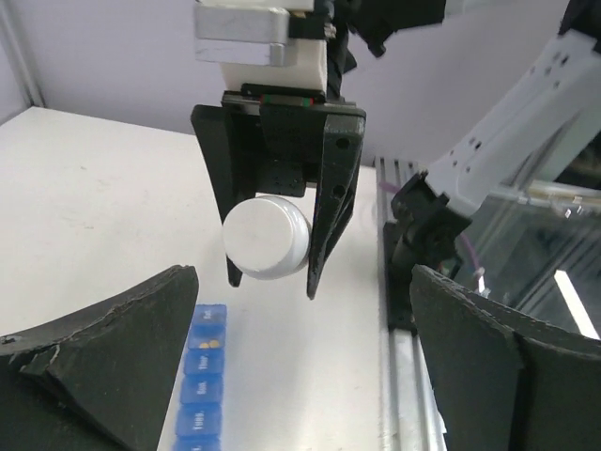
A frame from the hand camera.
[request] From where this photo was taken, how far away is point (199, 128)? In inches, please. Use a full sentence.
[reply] In this image, the depth of point (199, 128) is roughly 8.5in.
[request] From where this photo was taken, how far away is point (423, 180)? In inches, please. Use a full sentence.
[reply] In this image, the depth of point (423, 180) is roughly 17.2in.
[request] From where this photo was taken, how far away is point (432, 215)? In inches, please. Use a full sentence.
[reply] In this image, the depth of point (432, 215) is roughly 16.3in.
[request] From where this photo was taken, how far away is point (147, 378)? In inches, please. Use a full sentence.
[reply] In this image, the depth of point (147, 378) is roughly 4.1in.
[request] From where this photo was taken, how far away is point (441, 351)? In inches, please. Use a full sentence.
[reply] In this image, the depth of point (441, 351) is roughly 4.5in.
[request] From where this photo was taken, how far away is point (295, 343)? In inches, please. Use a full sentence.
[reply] In this image, the depth of point (295, 343) is roughly 16.7in.
